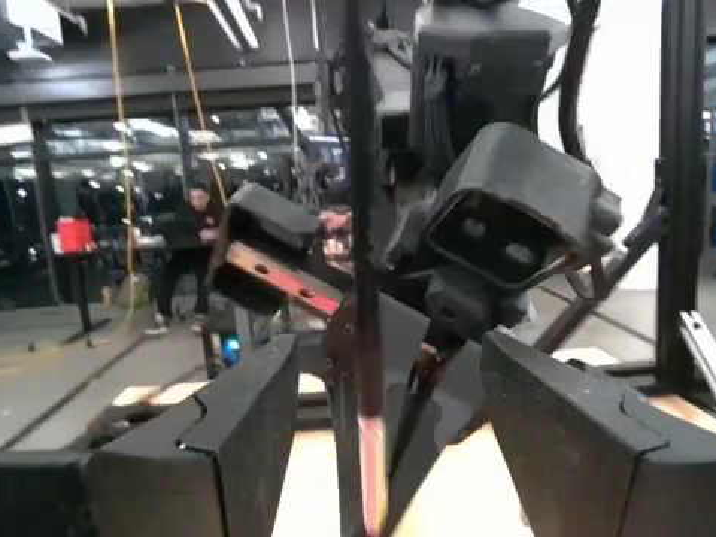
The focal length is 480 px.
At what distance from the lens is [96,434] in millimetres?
578

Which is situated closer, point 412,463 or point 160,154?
point 412,463

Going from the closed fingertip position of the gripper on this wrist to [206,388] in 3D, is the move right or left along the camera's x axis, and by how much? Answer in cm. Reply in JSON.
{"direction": "left", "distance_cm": 3.3}

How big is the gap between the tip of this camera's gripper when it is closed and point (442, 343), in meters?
0.083

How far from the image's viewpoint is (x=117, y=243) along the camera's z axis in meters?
3.783

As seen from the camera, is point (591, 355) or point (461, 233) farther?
point (591, 355)

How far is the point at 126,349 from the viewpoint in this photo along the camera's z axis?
3696 mm

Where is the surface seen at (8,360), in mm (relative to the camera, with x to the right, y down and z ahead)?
(-2713, 712, 3674)

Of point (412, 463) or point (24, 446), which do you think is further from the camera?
point (24, 446)

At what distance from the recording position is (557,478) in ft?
0.249

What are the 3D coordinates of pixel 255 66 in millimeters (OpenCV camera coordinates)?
(-886, -1749, 4174)

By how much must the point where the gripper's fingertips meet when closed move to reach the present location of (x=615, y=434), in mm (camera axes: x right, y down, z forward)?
(24, 2, -47)

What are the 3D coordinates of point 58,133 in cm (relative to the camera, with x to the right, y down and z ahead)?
(-269.8, -121.7, 430.2)

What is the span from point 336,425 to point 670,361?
0.582 metres

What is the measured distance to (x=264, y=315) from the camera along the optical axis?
210 millimetres

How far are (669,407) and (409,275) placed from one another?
550mm

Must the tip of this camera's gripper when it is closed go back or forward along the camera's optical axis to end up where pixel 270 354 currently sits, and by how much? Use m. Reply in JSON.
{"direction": "back", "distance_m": 0.018}

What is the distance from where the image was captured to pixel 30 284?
453.9 cm

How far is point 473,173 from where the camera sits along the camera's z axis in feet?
0.515

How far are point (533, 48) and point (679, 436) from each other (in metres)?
0.178

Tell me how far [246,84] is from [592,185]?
14.617ft

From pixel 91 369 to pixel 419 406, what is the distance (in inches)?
147.85

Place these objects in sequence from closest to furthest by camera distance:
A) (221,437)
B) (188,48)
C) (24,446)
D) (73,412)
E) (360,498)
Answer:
(221,437)
(360,498)
(24,446)
(73,412)
(188,48)

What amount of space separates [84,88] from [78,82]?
7.1cm

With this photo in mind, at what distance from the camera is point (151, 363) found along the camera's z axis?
11.069 ft

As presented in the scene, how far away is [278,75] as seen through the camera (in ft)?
13.709

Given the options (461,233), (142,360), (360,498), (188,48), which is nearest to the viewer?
(360,498)
